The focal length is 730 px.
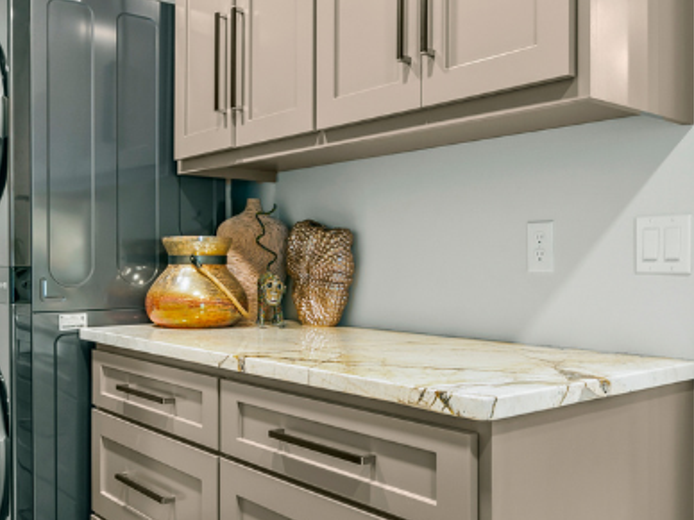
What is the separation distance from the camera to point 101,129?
2.06m

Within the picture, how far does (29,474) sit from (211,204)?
97cm

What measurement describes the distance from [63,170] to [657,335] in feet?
5.03

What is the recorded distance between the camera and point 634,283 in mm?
1440

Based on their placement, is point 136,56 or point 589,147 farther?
point 136,56

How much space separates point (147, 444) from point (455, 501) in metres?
0.97

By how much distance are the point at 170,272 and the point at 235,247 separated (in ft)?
0.90

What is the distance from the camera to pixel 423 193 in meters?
1.91

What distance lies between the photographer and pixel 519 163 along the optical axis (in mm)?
1664

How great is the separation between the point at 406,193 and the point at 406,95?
513 millimetres

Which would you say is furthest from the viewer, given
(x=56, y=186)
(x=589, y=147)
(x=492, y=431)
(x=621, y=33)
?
(x=56, y=186)

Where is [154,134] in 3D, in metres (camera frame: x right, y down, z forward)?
(-0.57, -0.37, 2.18)

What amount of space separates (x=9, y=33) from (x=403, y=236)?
3.80 ft

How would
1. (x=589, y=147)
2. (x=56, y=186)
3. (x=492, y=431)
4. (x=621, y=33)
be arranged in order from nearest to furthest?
1. (x=492, y=431)
2. (x=621, y=33)
3. (x=589, y=147)
4. (x=56, y=186)

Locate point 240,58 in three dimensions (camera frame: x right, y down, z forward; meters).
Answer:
(-0.28, -0.53, 1.96)

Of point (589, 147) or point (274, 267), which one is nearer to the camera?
point (589, 147)

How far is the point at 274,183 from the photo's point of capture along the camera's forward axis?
246 cm

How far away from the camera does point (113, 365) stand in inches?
74.3

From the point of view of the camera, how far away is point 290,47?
178 centimetres

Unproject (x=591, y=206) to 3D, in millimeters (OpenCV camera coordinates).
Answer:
(508, -110, 1522)

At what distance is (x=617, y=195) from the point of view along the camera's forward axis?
148 centimetres

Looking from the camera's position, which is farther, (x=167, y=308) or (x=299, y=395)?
(x=167, y=308)

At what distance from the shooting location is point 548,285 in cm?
159
